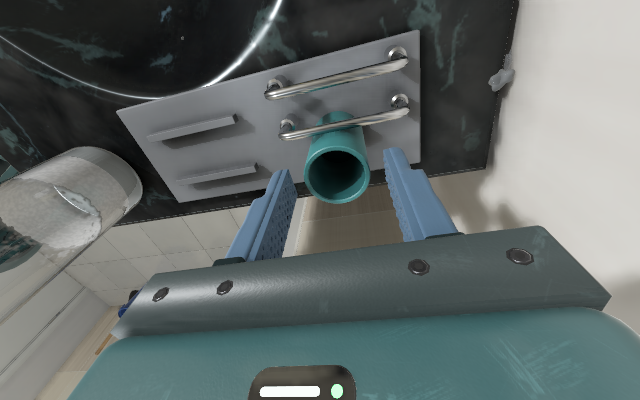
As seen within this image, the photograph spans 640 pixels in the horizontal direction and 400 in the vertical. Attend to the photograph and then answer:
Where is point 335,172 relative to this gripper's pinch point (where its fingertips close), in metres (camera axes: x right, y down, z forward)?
(0.001, -0.004, 0.035)

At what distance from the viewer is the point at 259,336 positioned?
5.2 cm

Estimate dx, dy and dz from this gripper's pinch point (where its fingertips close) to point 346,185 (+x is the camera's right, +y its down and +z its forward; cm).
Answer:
(0.8, 0.6, 1.7)

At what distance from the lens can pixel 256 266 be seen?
7.0 cm

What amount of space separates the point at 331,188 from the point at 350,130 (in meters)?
0.040

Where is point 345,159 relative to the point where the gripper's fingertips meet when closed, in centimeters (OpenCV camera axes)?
(1.0, -1.6, 4.6)

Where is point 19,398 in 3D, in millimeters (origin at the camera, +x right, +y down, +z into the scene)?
(-1832, 1210, 1499)

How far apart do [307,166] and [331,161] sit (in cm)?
5.8

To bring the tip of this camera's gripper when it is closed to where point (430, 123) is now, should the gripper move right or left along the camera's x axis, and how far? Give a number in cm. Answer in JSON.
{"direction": "right", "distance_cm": 7.8}

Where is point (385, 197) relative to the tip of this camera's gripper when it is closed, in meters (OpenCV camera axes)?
(0.181, 0.009, 0.569)

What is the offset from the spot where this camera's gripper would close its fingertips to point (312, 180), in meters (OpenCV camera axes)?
(-0.015, 0.004, 0.007)

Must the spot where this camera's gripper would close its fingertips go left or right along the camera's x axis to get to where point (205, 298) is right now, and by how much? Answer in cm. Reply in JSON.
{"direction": "left", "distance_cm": 4.1}

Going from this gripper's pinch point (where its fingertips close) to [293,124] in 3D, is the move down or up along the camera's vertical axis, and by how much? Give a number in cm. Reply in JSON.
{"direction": "up", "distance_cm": 3.9}

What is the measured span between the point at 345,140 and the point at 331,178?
4.1cm

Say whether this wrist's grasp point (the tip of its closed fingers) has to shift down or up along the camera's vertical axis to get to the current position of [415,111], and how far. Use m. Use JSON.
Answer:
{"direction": "up", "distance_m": 0.050}

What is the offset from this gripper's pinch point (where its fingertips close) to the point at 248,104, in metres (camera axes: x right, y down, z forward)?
(-0.066, -0.058, 0.040)

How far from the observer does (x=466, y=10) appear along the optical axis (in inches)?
6.10

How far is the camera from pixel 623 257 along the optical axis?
0.370ft

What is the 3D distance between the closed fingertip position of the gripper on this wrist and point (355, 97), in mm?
69

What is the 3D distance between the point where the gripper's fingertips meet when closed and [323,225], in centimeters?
54.0
